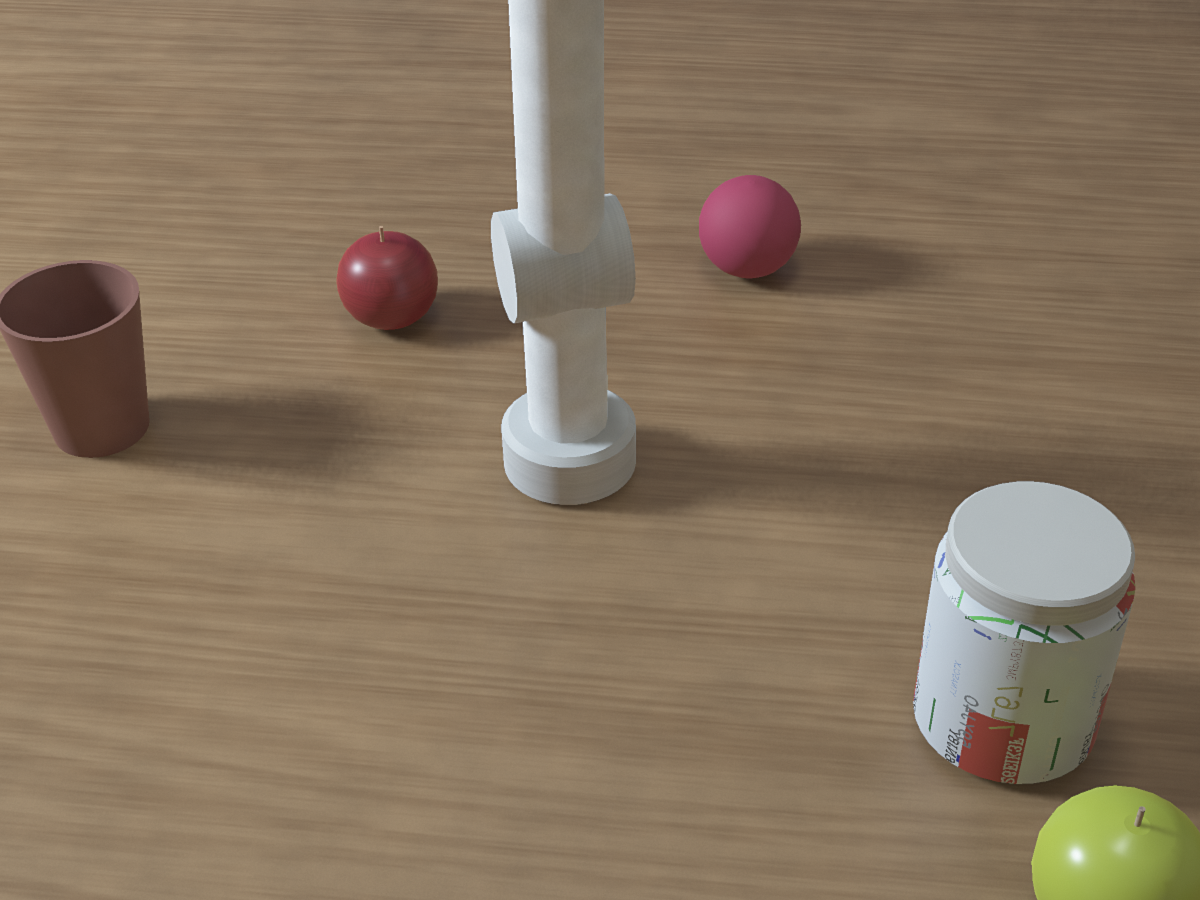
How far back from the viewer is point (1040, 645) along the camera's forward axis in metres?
0.696

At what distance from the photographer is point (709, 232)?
105.4 centimetres

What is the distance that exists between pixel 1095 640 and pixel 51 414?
0.582 metres

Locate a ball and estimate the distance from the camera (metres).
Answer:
[749, 226], 1.038 metres

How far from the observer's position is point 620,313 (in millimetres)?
1057

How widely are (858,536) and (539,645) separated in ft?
0.617

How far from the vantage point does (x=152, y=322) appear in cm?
105.9

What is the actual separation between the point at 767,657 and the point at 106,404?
0.400m

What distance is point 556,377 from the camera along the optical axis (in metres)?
0.874

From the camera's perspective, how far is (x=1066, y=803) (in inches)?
27.11

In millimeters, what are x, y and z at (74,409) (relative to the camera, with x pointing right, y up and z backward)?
(-296, 23, -926)

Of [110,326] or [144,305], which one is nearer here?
[110,326]

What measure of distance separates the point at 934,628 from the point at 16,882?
1.395 feet

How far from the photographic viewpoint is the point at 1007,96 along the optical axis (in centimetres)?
127.0

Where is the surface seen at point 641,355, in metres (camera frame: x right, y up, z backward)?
(0.026, 0.059, -1.022)

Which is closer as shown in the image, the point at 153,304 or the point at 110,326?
the point at 110,326

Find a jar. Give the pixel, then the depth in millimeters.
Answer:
[1023,631], 697 millimeters

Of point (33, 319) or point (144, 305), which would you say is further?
point (144, 305)

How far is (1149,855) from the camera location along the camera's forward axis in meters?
0.653
